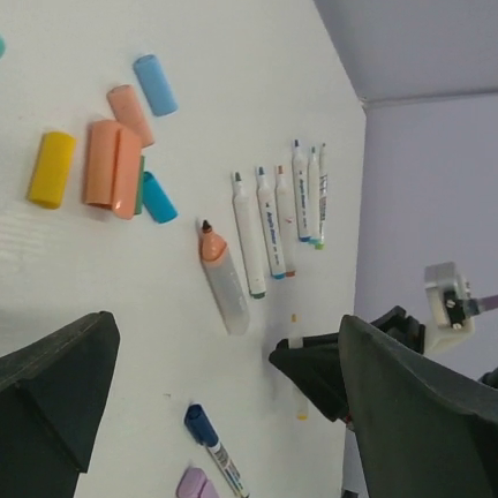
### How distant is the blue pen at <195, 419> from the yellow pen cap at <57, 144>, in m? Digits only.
0.195

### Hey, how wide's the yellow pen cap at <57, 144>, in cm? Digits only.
1.2

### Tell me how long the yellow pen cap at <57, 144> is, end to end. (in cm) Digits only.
3.1

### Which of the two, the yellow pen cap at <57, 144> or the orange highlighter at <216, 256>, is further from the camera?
orange highlighter

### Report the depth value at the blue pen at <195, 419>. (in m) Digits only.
0.300

